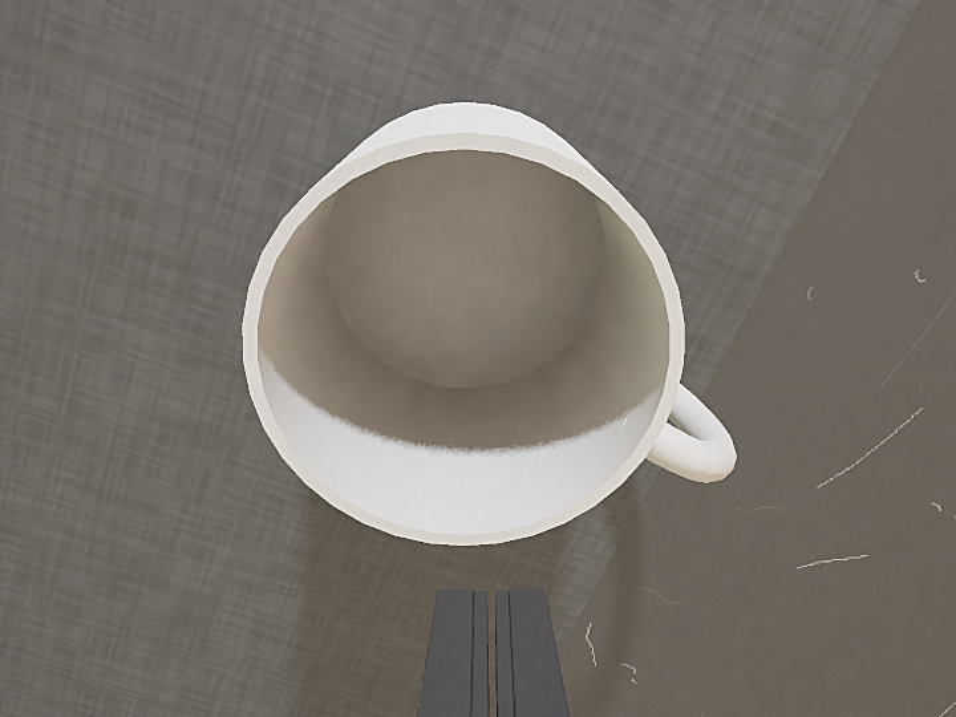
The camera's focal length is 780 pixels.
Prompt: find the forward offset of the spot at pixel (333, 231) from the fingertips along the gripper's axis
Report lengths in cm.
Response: 14.0 centimetres.

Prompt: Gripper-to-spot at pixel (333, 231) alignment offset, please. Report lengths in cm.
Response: Left: 4.6 centimetres and up: 3.3 centimetres.

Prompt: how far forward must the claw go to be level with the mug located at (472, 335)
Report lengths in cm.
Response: 14.2 centimetres.

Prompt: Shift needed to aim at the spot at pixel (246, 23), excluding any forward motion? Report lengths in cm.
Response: Left: 6.7 centimetres and up: 9.1 centimetres.

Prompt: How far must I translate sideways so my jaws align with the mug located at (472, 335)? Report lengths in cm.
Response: Left: 0.5 centimetres.

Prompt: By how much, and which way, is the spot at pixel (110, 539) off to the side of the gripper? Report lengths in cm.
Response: Left: 13.4 centimetres.

